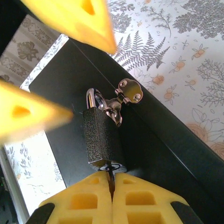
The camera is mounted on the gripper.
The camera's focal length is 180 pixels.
Query: When you look at this picture and think about how far things are from the camera, which would you say is nearer, the thin key at [108, 171] or the hasp at [120, 99]?
[1] the thin key
[2] the hasp
Result: 1
Query: Identify the one closer to the camera: the surface at [59, 139] or the surface at [185, 140].
[1] the surface at [59, 139]
[2] the surface at [185, 140]
Result: 2
Query: The surface at [194, 182] is how far from the camera?
[1] 14.7 cm
[2] 8.6 cm
Result: 2
Query: Please report the distance between the lens and the surface at [208, 120].
[1] 25.8 cm
[2] 13.5 cm
[3] 7.0 cm
Result: 1
Query: Which is farther out, the surface at [64, 72] or the surface at [19, 118]?
[1] the surface at [64, 72]
[2] the surface at [19, 118]
Result: 1
Query: If I'm looking through this camera, how far away is the surface at [78, 164]?
[1] 5.7 cm
[2] 27.3 cm
[3] 12.5 cm
Result: 3
